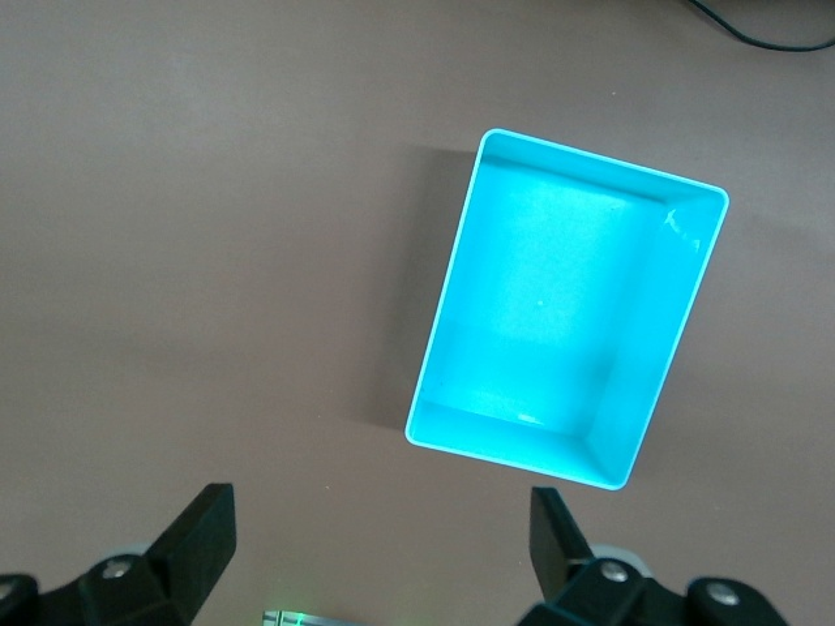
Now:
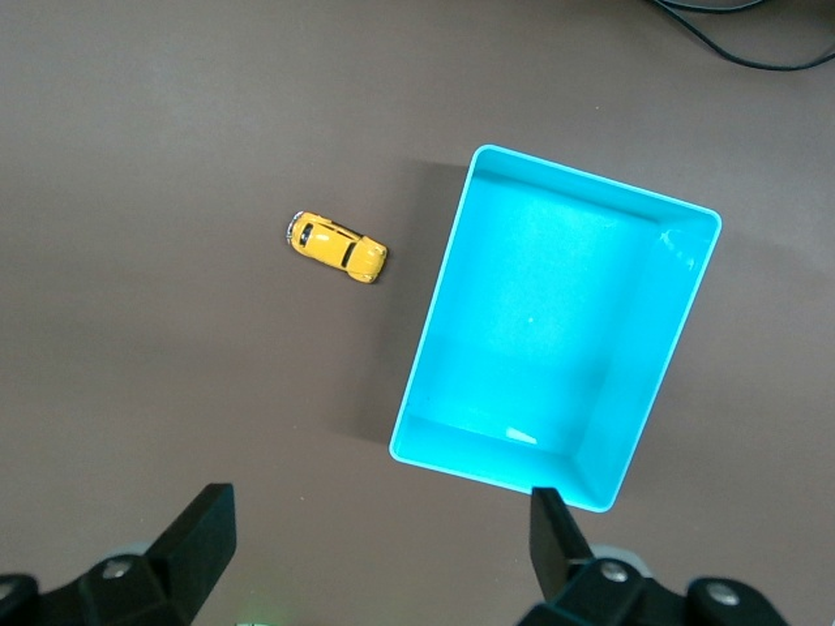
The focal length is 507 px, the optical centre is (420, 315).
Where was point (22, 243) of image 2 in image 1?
[42, 238]
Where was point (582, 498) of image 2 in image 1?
[596, 477]
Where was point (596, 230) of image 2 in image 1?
[605, 214]
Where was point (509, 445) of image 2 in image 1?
[522, 427]
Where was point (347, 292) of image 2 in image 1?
[361, 282]
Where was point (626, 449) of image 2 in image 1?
[638, 428]
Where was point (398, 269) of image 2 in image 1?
[409, 256]
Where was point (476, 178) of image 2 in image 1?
[484, 163]
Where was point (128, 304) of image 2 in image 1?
[146, 296]
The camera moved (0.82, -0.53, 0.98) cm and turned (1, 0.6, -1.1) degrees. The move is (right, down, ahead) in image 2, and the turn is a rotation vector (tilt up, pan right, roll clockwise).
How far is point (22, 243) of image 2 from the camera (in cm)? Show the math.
Same point in image 1: (42, 238)
Lens distortion: small
Corrected for the turn = (42, 238) rotated by (-1, -0.6, 1.1) degrees = (36, 239)
Parallax in x = 36 − 22 = 14 px
Pixels from centre = 36 − 420 = -384 px
Depth = (focal length × move right − pixels from centre × move ahead) / parallax = (507 × 0.82 − (-384) × 0.98) / 14 = (415.74 − (-376.32)) / 14 = 792.06 / 14 = 56.6 cm
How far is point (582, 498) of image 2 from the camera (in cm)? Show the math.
Same point in image 1: (596, 477)
Lens distortion: small
Corrected for the turn = (596, 477) rotated by (-1, -0.6, 1.1) degrees = (588, 490)
Parallax in y = 490 − 498 = -8 px, too small to triangulate
Depth ≈ 50.6 cm
